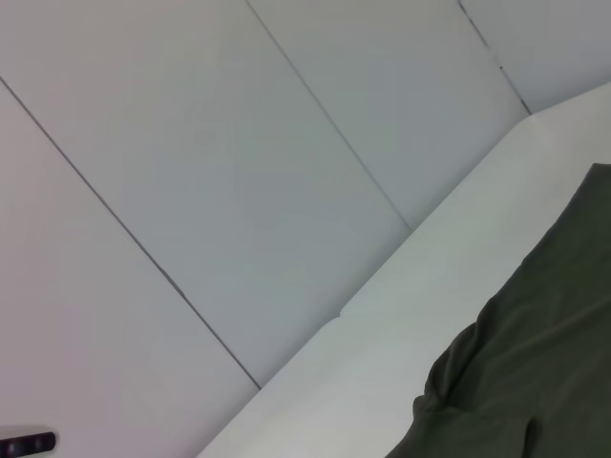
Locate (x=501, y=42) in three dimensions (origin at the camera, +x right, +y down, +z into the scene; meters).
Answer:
(0.364, -0.361, 1.113)

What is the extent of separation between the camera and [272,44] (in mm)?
927

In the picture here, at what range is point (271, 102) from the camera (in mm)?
920

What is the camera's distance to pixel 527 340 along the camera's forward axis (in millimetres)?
509

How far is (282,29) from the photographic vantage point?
3.076ft

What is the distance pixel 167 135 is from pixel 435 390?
1.756ft

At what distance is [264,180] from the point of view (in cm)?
90.4

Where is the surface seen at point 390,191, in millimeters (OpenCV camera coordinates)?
(141, -71, 1018)

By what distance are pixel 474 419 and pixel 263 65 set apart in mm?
648

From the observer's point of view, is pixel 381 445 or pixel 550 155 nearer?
pixel 381 445

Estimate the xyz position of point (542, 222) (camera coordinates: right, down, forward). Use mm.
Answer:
(280, -10, 703)

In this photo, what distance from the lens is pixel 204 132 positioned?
2.827 feet

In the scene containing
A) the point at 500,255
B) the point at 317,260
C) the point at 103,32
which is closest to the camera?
the point at 500,255

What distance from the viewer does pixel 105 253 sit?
782mm

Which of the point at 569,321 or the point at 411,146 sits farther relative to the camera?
the point at 411,146

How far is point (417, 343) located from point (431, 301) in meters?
0.087

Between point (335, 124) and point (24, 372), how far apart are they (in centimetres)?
59.0

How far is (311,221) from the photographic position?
36.91 inches

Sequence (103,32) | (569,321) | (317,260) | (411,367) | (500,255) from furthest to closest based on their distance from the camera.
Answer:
(317,260), (103,32), (500,255), (411,367), (569,321)

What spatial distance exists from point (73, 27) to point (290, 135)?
34.3 centimetres

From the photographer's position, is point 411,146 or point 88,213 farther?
point 411,146

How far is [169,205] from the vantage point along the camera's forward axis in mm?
829

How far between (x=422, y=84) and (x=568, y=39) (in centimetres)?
25.9
